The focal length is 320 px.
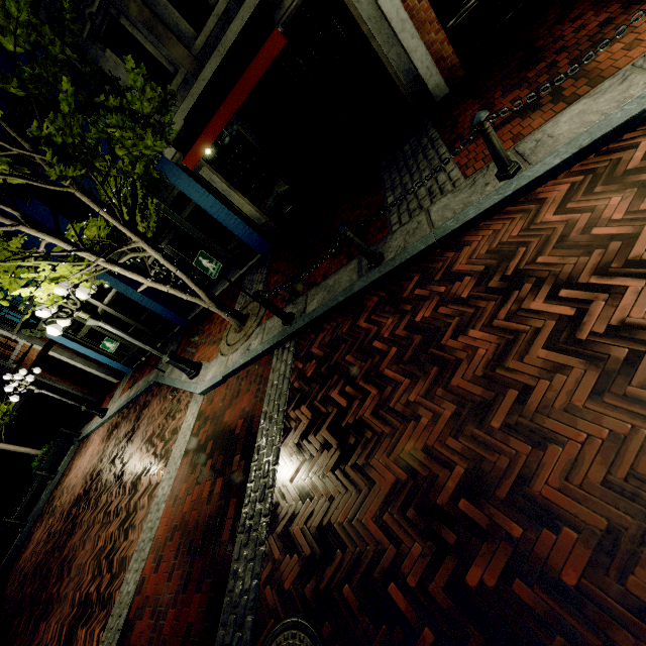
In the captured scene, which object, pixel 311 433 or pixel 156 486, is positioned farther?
pixel 156 486

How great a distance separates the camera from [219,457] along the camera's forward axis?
17.8ft

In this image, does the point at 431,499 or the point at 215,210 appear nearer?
the point at 431,499

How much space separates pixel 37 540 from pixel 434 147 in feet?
54.2

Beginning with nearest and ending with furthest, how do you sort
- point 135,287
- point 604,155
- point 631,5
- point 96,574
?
point 604,155 < point 631,5 < point 96,574 < point 135,287

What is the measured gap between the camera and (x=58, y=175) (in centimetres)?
425

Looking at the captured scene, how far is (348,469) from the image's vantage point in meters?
3.44

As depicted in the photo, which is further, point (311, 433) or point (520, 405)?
point (311, 433)

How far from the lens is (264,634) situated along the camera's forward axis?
10.1ft

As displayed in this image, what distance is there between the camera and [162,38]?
6.55m

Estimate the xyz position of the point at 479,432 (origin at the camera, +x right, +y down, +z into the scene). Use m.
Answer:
(1.31, 0.91, 2.70)

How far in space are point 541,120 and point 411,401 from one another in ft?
12.9

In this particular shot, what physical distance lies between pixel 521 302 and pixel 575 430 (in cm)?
126

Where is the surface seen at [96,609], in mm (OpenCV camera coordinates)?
(-3946, 4983, 5625)

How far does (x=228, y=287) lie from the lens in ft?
35.5

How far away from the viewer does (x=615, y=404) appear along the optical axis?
85.7 inches

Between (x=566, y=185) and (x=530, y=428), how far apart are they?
2.67 metres

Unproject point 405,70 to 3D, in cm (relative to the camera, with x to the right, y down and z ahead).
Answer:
(172, -528, 675)

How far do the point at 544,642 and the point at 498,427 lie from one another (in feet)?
4.12

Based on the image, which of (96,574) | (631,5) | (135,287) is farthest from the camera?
(135,287)

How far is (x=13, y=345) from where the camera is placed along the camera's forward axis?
48.6 feet

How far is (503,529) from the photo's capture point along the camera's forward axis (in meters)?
2.24

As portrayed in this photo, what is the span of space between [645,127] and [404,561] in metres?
4.59
